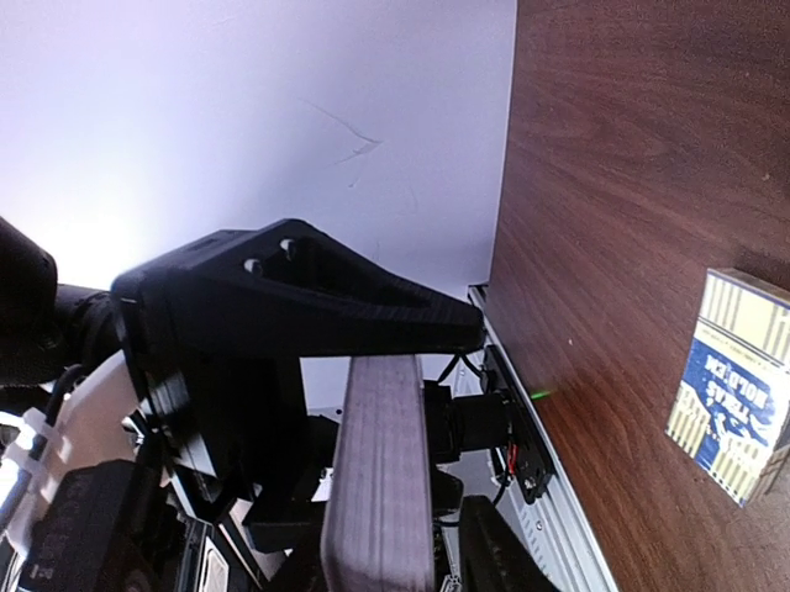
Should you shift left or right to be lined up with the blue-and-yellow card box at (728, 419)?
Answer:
right
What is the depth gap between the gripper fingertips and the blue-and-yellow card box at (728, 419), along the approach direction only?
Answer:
4.4 cm
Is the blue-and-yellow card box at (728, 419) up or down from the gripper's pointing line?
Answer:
down
